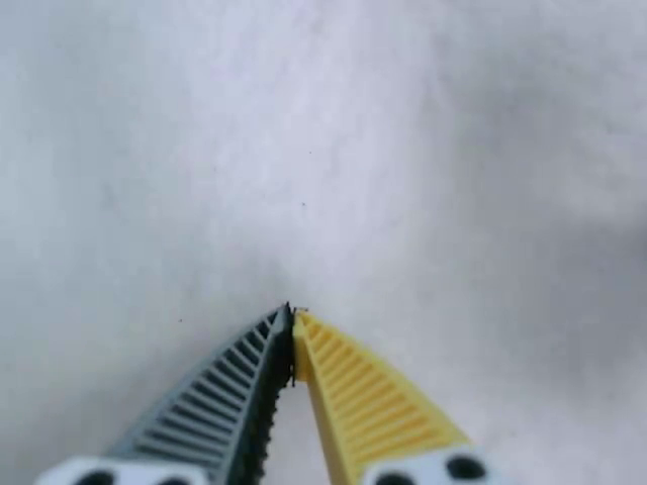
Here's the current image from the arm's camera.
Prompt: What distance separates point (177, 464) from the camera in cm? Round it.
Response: 8 cm

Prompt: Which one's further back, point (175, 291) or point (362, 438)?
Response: point (175, 291)

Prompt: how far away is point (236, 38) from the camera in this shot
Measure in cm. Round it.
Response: 16 cm

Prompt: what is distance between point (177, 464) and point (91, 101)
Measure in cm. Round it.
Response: 14 cm

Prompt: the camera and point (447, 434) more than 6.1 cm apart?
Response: yes

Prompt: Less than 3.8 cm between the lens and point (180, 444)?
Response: no

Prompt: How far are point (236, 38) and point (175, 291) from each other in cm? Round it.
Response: 9 cm

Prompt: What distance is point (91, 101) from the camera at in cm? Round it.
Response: 16 cm

